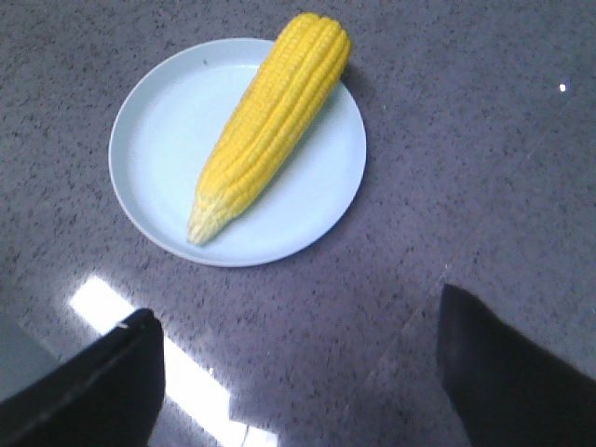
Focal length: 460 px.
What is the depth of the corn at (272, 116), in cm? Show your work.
Real size ≈ 17.8 cm
Endpoints: (195, 243), (331, 20)
Size in the image = √((331 − 195)² + (243 − 20)²) = 261 px
Depth = focal length × real size ÷ size in the image = 460 × 17.8 ÷ 261 = 31.4 cm
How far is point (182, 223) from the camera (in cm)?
33.0
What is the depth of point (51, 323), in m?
0.311
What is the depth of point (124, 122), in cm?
34.1
